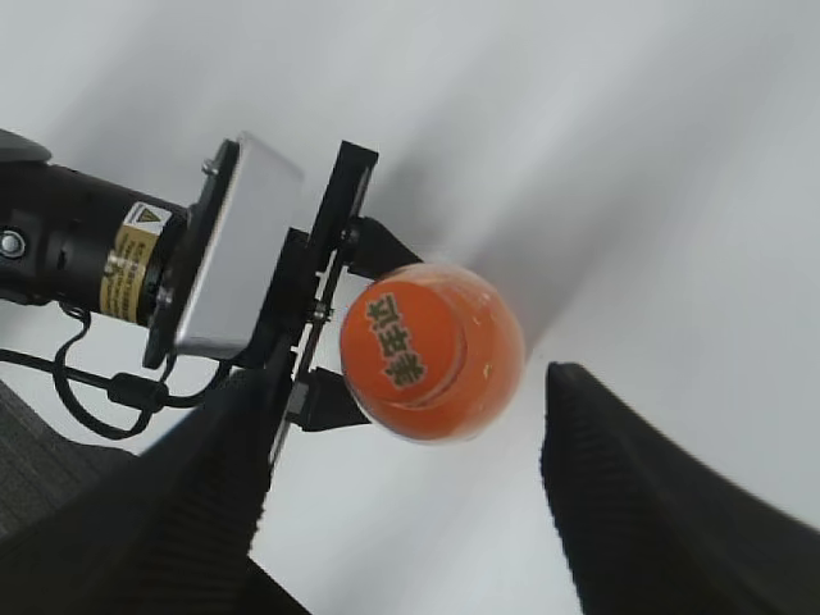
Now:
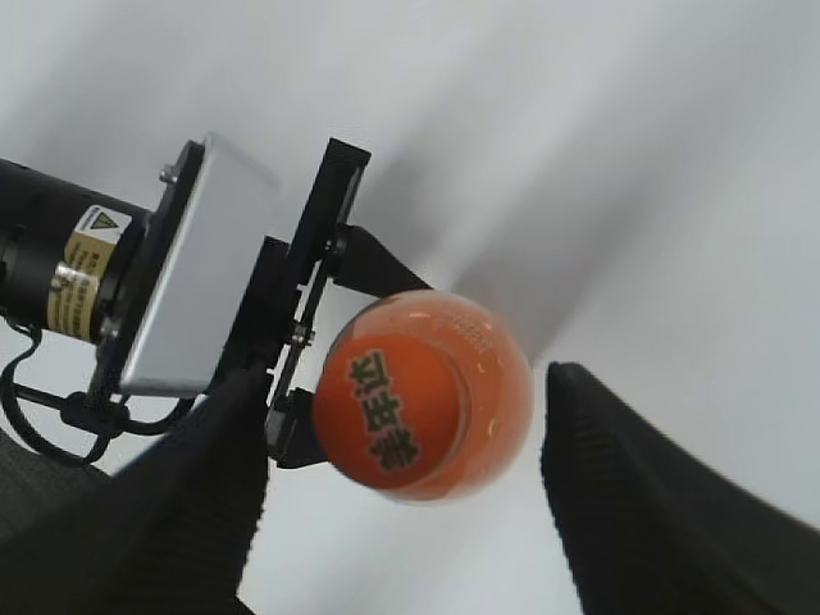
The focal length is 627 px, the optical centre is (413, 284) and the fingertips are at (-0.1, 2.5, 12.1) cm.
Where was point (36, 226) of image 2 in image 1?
[89, 220]
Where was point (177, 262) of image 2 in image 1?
[220, 239]
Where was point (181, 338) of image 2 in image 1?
[225, 304]
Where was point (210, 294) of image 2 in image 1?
[247, 268]
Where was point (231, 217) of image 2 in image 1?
[263, 203]
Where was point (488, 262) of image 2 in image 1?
[489, 255]
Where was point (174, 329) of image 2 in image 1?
[219, 296]
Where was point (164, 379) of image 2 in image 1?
[211, 338]
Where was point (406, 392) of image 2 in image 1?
[413, 326]
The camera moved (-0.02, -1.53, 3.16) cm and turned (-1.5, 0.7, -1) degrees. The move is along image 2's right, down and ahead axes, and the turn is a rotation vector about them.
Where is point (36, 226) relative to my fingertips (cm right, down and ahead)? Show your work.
Match in image 1: (89, 220)
Lens distortion: small
Without the rotation = (89, 220) rotated by (1.5, -0.7, 1) degrees = (80, 197)
Parallax in x = 80 - 36 = 44 px
Pixels from centre = 80 - 413 = -333 px
Depth = (focal length · move right - pixels from centre · move ahead) / parallax = (627 · (-0.02) - (-333) · 3.16) / 44 = (-12.54 - (-1052.28)) / 44 = 1039.74 / 44 = 23.6 cm
Right of the camera ≈ -14.0 cm
Down from the camera ≈ -2.2 cm
From the fingertips = (right, down, depth) - fingertips = (-14.0, -2.2, 23.6) - (-0.1, 2.5, 12.1) = (-13.9, -4.7, 11.5) cm
Is that point where the fingertips would close? no
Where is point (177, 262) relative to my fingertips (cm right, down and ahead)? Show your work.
Match in image 1: (220, 239)
Lens distortion: small
Without the rotation = (220, 239) rotated by (1.5, -0.7, 1) degrees = (212, 219)
Parallax in y = 219 - 262 = -43 px
Pixels from centre = 219 - 284 = -65 px
Depth = (focal length · move down - pixels from centre · move ahead) / parallax = (627 · (-1.53) - (-65) · 3.16) / (-43) = (-959.31 - (-205.4)) / (-43) = -753.91 / (-43) = 17.5 cm
Right of the camera = (x - centre x) · depth / focal length = (177 - 413) · 17.5 / 627 = -6.6 cm
Down from the camera = (y - centre y) · depth / focal length = (262 - 284) · 17.5 / 627 = -0.6 cm
From the fingertips = (right, down, depth) - fingertips = (-6.6, -0.6, 17.5) - (-0.1, 2.5, 12.1) = (-6.5, -3.1, 5.4) cm
Is that point where the fingertips would close? no
